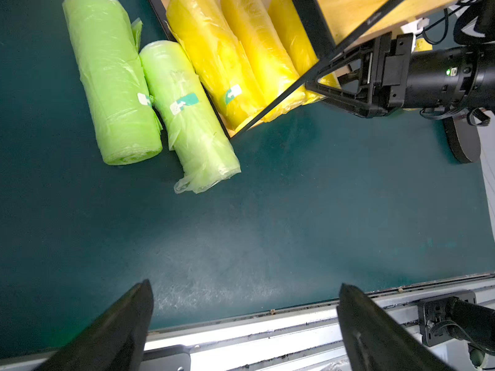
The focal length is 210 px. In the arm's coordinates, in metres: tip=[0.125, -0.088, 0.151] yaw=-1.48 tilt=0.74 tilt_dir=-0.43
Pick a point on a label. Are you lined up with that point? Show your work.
Label: at (186, 101)
Where the gripper would land if it went straight down: (190, 249)
Error right in the image: about -0.017 m
Error up in the image: about 0.135 m
Image right, in the arm's axes = (cos(yaw), sin(yaw)) = (cos(-1.48), sin(-1.48)) = (0.091, -0.996)
Image up, in the arm's axes = (-sin(yaw), cos(yaw)) = (0.996, 0.091)
Move = error right * image right + error up * image up = -0.017 * (0.091, -0.996) + 0.135 * (0.996, 0.091) = (0.133, 0.029) m
New position = tip + move = (0.125, -0.088) + (0.133, 0.029) = (0.258, -0.059) m
Distance to move = sqrt(0.133^2 + 0.029^2) = 0.136 m
Lined up (within 0.02 m)? 0.136 >= 0.02, so no
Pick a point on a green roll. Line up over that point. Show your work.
Green roll: at (126, 122)
Where the gripper would land if it went straight down: (190, 249)
Error right in the image: about -0.065 m
Error up in the image: about 0.107 m
Image right, in the arm's axes = (cos(yaw), sin(yaw)) = (cos(-1.48), sin(-1.48)) = (0.091, -0.996)
Image up, in the arm's axes = (-sin(yaw), cos(yaw)) = (0.996, 0.091)
Move = error right * image right + error up * image up = -0.065 * (0.091, -0.996) + 0.107 * (0.996, 0.091) = (0.101, 0.074) m
New position = tip + move = (0.125, -0.088) + (0.101, 0.074) = (0.226, -0.014) m
Distance to move = sqrt(0.101^2 + 0.074^2) = 0.125 m
Already lined up (within 0.02 m)? 0.125 >= 0.02, so no
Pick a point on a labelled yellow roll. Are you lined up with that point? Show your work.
Labelled yellow roll: at (213, 48)
Where the gripper would land if it went straight down: (190, 249)
Error right in the image: about 0.005 m
Error up in the image: about 0.187 m
Image right, in the arm's axes = (cos(yaw), sin(yaw)) = (cos(-1.48), sin(-1.48)) = (0.091, -0.996)
Image up, in the arm's axes = (-sin(yaw), cos(yaw)) = (0.996, 0.091)
Move = error right * image right + error up * image up = 0.005 * (0.091, -0.996) + 0.187 * (0.996, 0.091) = (0.187, 0.012) m
New position = tip + move = (0.125, -0.088) + (0.187, 0.012) = (0.312, -0.076) m
Distance to move = sqrt(0.187^2 + 0.012^2) = 0.187 m
Lined up (within 0.02 m)? 0.187 >= 0.02, so no
